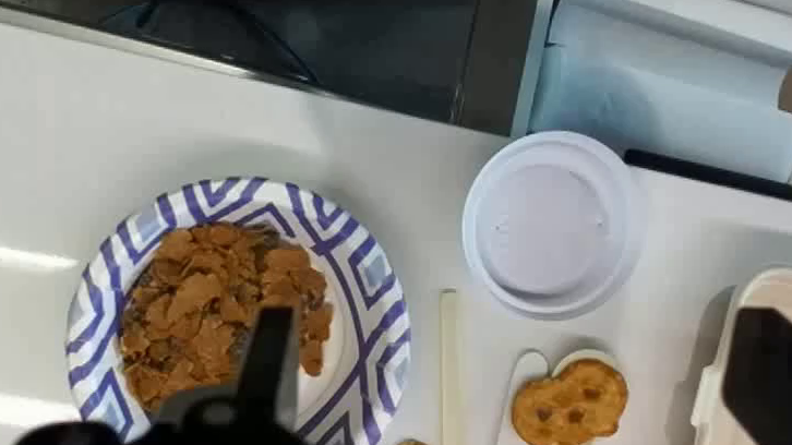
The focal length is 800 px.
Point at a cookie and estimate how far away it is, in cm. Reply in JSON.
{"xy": [566, 407], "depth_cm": 40.6}
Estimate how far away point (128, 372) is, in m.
0.366
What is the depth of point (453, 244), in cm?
40.0
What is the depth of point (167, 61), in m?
0.374
